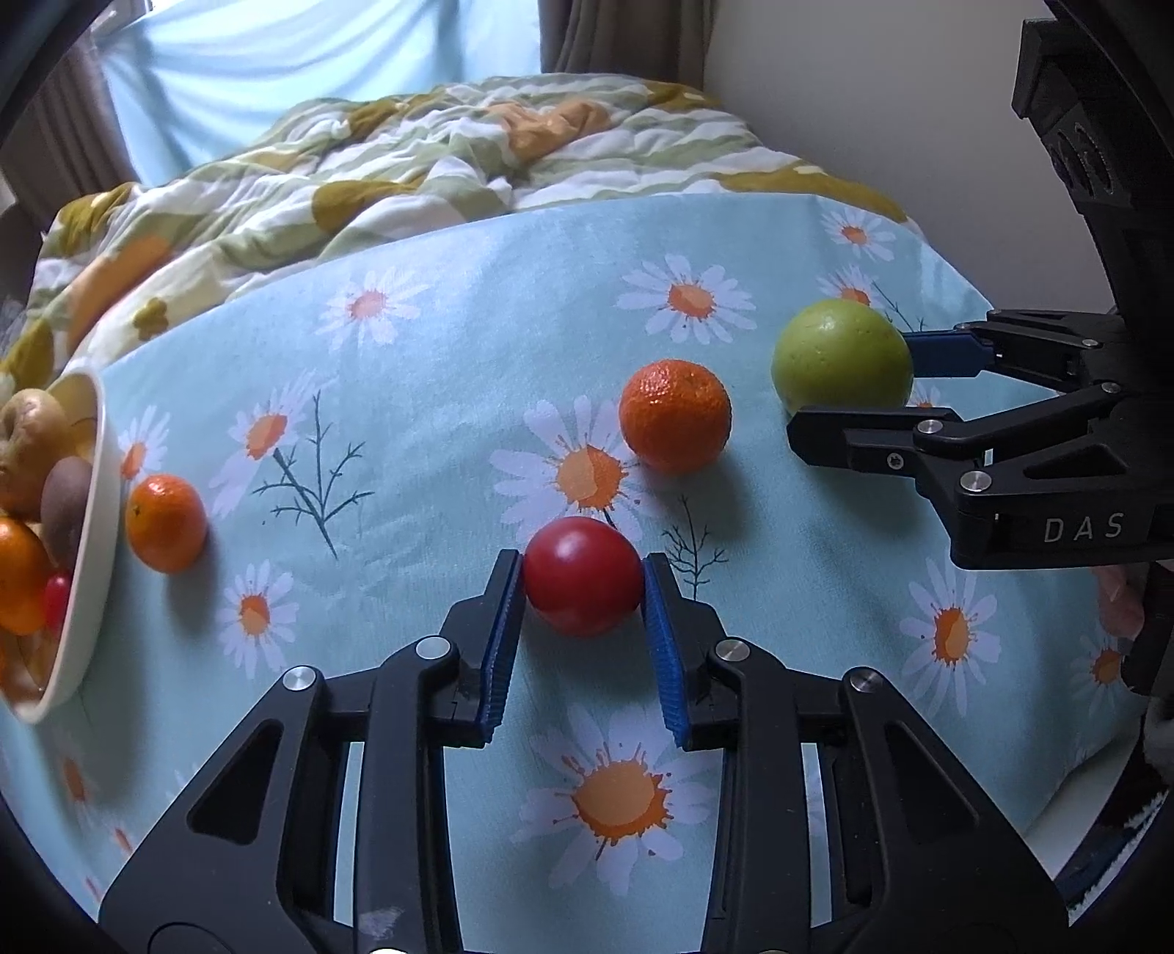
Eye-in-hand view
What gripper opening do I need for the orange mandarin?
A) 3 centimetres
B) 7 centimetres
A
Planning a pinch grasp on the small red fruit: how wide is it?
A) 3 centimetres
B) 6 centimetres
A
what is distance of the small red fruit to the camera
A) 7 centimetres
B) 11 centimetres
B
